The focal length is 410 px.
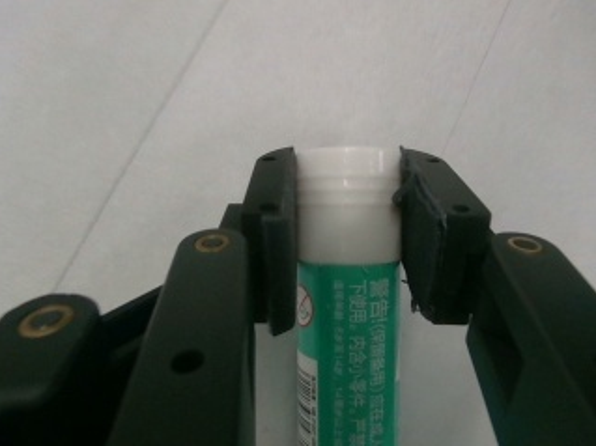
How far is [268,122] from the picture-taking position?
0.137 meters

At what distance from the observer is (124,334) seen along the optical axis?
0.072 m

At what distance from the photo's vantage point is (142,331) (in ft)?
0.245

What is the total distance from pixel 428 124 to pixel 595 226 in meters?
0.073

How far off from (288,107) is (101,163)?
0.063 metres

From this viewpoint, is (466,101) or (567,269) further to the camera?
(466,101)

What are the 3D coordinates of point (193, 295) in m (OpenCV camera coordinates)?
(-0.016, 0.011, 0.064)

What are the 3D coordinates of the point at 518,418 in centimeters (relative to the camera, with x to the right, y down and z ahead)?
(3.5, 3.1, 6.2)

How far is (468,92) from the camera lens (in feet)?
0.477

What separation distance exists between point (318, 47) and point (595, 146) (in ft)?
0.365

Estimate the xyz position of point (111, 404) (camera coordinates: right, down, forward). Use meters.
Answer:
(-0.029, 0.029, 0.065)

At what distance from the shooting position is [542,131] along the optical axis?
0.480 ft

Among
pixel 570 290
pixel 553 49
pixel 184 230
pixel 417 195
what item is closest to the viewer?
pixel 570 290

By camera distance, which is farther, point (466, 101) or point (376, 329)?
point (466, 101)

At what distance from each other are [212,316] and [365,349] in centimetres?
4.5

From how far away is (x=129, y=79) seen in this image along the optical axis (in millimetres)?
135

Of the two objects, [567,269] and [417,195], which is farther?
[417,195]

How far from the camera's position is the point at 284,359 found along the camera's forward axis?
0.421ft

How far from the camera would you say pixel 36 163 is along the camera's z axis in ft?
0.425

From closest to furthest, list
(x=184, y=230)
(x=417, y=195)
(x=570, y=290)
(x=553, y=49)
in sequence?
(x=570, y=290), (x=417, y=195), (x=184, y=230), (x=553, y=49)

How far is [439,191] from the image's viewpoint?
82 millimetres

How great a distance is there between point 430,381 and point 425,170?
78 millimetres

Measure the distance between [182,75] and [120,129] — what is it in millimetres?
27
